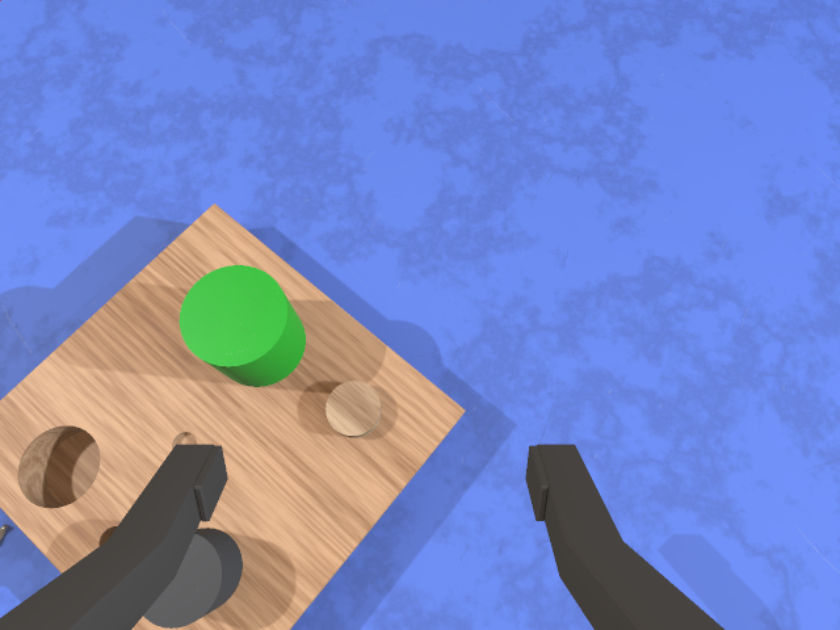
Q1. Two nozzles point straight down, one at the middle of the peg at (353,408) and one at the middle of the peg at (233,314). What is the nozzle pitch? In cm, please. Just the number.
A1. 6.4

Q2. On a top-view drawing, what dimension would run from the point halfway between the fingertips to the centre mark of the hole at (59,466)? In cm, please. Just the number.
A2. 16.8

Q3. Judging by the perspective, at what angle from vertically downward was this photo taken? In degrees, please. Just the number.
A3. 18

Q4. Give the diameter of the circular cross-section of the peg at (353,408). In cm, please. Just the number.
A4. 2.8

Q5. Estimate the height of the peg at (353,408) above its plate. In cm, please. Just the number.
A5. 1.0

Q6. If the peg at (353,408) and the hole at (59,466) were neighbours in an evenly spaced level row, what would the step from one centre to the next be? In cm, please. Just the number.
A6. 15.1

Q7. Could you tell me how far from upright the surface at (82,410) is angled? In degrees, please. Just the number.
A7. 90

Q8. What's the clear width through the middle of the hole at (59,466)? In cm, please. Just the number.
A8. 4.0

